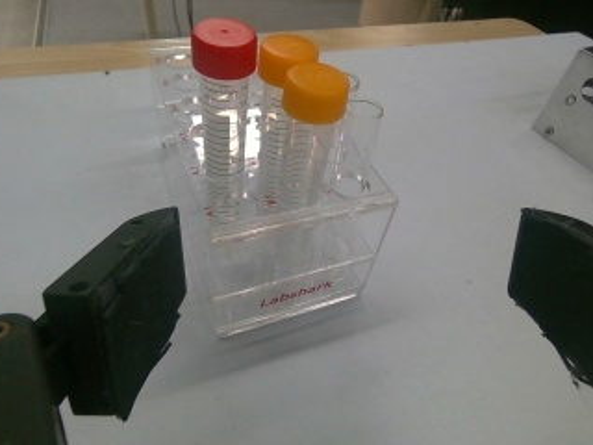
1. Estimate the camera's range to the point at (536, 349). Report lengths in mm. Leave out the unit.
204
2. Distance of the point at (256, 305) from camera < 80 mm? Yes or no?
No.
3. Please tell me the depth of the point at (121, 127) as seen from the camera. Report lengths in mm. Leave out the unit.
296
